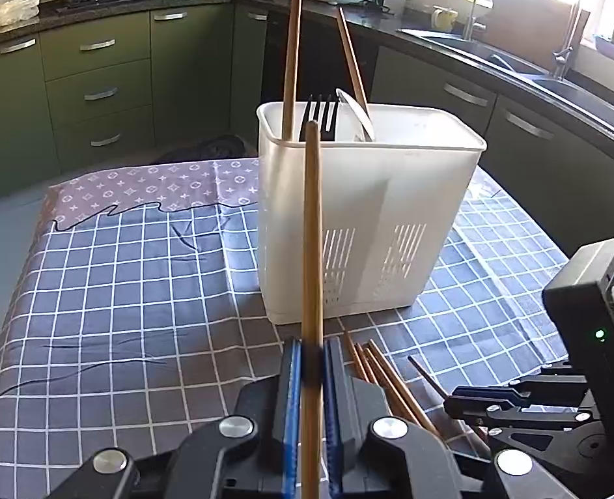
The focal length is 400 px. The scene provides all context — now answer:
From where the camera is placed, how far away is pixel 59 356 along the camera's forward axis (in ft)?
0.846

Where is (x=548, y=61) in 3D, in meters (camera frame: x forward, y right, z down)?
(1.044, 0.797, -0.623)

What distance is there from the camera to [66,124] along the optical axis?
1.407 m

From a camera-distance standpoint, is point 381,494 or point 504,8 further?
point 504,8

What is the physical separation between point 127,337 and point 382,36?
1061 millimetres

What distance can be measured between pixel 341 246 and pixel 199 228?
181mm

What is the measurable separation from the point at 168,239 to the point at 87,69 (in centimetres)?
141.1

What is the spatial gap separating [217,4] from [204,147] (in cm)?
70.7

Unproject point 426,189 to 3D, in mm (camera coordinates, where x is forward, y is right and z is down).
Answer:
(246, 76, -38)

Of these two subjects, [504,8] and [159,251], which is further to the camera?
[504,8]

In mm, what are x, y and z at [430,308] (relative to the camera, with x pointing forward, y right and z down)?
(339, 108, 52)

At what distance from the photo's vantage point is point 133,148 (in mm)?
1691

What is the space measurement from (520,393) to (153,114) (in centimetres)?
179.7

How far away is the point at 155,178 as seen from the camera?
17.70 inches

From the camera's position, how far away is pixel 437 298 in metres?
0.351

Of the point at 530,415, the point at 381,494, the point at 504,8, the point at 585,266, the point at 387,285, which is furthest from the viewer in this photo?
the point at 504,8

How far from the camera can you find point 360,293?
30.5cm

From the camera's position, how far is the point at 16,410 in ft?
0.706

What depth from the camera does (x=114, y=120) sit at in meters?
1.544

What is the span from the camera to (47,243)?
1.140ft

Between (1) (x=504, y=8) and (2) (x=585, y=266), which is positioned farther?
(1) (x=504, y=8)

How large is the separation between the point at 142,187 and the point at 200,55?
1444 millimetres

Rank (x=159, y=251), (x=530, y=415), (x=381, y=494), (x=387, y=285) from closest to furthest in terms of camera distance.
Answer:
(x=381, y=494)
(x=530, y=415)
(x=387, y=285)
(x=159, y=251)
